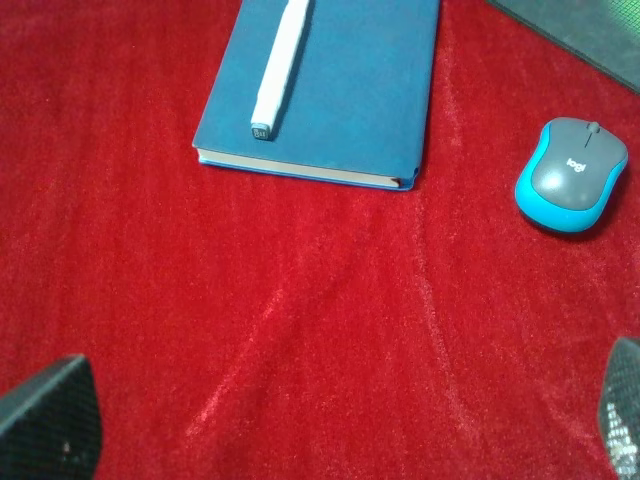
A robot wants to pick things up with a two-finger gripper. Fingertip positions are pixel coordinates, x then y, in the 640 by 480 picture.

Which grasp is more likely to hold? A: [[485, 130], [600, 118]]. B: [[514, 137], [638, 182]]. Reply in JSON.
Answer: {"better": "B", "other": "slips"}

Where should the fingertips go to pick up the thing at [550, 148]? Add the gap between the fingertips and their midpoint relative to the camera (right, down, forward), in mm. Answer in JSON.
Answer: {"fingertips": [[511, 159], [623, 204]], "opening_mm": 76, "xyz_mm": [166, -37, 412]}

